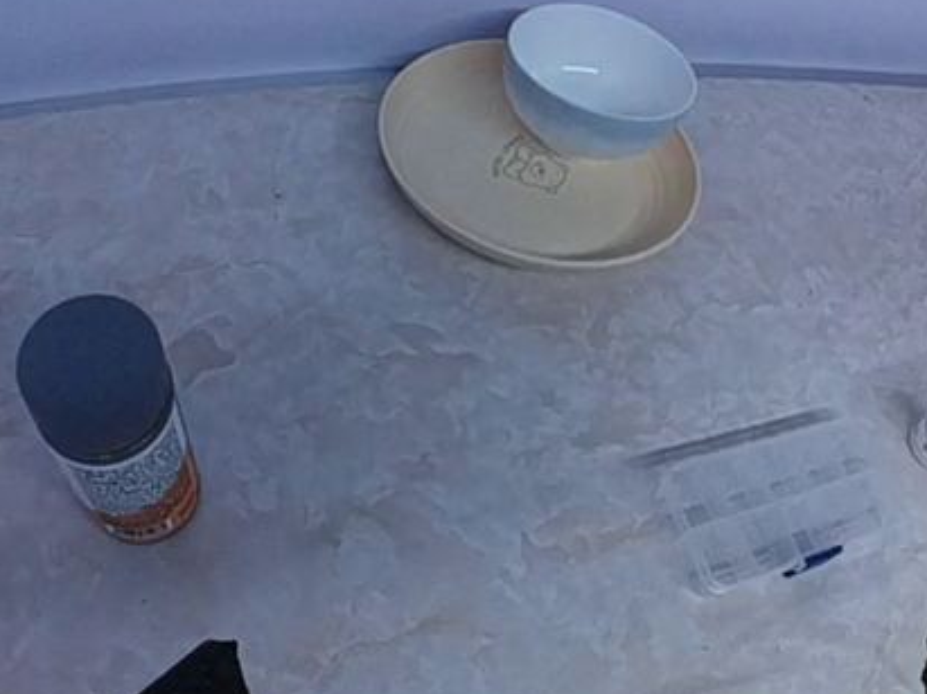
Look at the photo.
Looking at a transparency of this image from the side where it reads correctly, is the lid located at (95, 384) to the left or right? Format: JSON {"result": "left"}
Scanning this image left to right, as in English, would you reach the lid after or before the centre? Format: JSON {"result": "before"}
